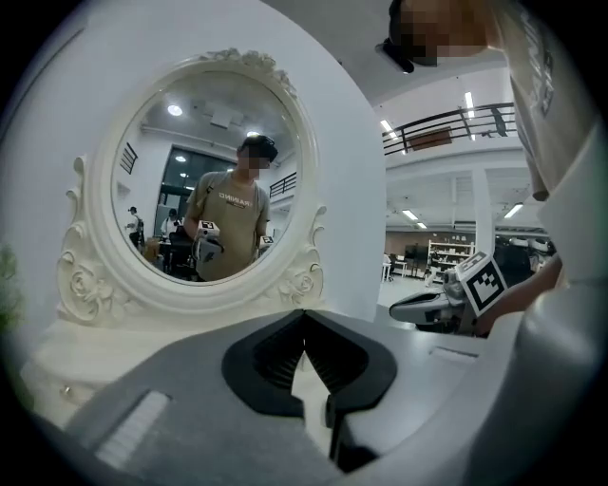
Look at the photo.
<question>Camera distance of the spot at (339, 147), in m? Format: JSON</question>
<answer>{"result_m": 0.499}</answer>
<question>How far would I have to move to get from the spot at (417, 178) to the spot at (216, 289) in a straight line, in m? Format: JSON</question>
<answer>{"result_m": 3.350}</answer>
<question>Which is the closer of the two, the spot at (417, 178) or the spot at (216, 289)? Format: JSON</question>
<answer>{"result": "spot at (216, 289)"}</answer>
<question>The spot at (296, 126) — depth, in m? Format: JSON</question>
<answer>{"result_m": 0.375}</answer>
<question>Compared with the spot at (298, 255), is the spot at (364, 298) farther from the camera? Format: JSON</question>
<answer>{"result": true}</answer>
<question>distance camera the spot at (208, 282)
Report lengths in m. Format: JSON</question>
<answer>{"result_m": 0.256}</answer>
